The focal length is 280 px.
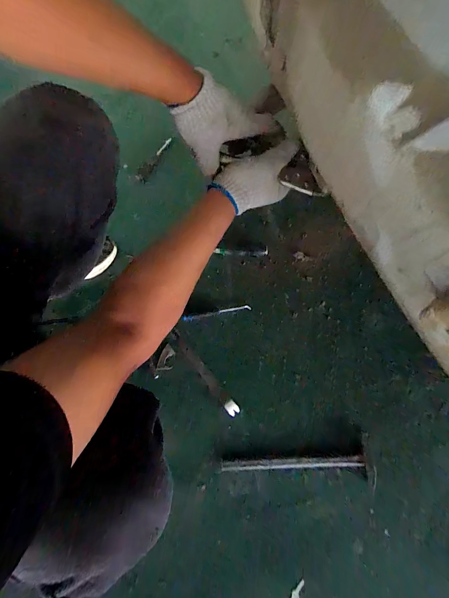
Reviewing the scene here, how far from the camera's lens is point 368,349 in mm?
659

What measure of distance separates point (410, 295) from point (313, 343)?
17.55 inches

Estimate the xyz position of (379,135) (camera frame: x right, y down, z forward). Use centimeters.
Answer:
(10.7, -11.3, 19.5)

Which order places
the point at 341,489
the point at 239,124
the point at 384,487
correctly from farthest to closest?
1. the point at 341,489
2. the point at 384,487
3. the point at 239,124

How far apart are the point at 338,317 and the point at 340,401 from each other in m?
0.186

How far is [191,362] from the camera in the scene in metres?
0.661

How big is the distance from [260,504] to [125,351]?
469mm

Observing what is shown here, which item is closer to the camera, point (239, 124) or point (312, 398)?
point (239, 124)

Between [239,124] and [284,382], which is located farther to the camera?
[284,382]

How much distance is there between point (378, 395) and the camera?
637mm

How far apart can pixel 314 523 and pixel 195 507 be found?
250 mm

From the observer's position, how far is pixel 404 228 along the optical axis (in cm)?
21.1

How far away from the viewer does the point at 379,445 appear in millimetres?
603

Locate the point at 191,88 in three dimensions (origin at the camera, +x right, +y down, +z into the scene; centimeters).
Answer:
(-4.0, -25.1, 32.8)

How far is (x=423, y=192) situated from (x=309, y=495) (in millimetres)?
666

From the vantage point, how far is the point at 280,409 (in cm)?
62.8

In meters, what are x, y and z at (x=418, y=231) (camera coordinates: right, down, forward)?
(0.135, -0.047, 0.201)

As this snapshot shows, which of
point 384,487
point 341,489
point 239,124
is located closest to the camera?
point 239,124

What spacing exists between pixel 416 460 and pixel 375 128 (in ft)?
2.151

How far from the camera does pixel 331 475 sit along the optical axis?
0.675m

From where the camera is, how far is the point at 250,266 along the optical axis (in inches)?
27.75

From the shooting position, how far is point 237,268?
0.706 m
